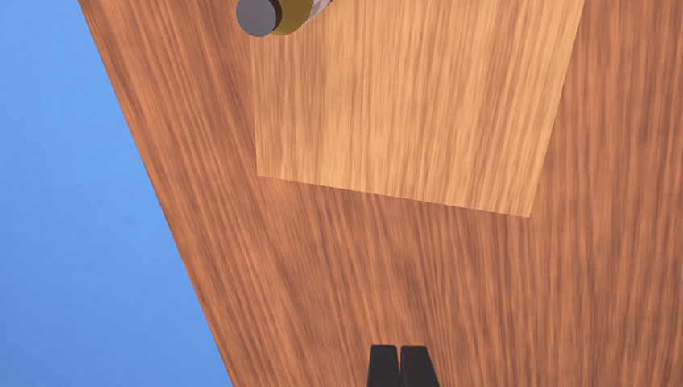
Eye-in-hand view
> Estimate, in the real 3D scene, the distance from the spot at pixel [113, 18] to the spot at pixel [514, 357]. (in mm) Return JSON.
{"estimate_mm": 599}
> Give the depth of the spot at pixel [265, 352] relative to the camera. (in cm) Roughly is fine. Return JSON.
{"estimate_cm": 77}
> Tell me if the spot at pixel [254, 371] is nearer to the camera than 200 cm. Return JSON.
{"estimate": true}
